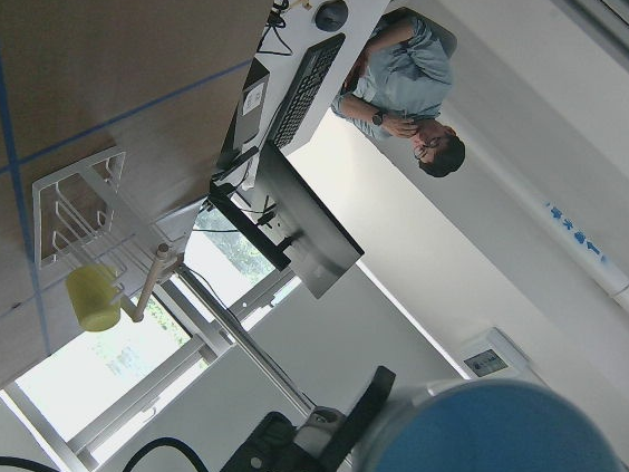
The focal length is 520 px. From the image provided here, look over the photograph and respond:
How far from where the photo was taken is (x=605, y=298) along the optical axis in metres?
2.441

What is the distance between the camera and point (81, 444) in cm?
236.8

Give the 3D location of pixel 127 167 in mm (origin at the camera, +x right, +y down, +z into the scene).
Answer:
(-290, -106, 806)

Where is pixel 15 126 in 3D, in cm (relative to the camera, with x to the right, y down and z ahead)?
(-32.1, -11.7, 55.5)

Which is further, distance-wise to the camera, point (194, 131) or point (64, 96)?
point (194, 131)

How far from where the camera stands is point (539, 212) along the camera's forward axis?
7.954 ft

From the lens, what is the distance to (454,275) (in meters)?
2.549

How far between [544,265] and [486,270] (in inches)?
11.01

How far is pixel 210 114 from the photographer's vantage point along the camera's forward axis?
2.876ft

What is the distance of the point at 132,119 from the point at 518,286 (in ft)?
6.701

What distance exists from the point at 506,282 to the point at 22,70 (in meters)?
2.217

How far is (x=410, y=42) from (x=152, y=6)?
1.585 metres

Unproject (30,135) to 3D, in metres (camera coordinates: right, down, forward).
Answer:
(-0.319, -0.113, 0.584)

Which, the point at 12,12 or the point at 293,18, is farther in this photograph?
the point at 293,18

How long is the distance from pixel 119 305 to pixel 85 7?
1.415ft

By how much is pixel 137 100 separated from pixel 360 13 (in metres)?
0.805

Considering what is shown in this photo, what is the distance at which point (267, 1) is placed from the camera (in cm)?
72.7

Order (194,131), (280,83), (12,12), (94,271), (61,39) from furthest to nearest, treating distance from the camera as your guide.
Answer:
(280,83)
(194,131)
(94,271)
(61,39)
(12,12)

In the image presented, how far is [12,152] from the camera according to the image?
583 millimetres

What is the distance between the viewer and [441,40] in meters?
2.000

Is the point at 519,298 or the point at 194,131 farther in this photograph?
the point at 519,298

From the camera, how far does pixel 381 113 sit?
2144mm

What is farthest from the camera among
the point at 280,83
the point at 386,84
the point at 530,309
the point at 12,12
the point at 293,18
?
the point at 530,309
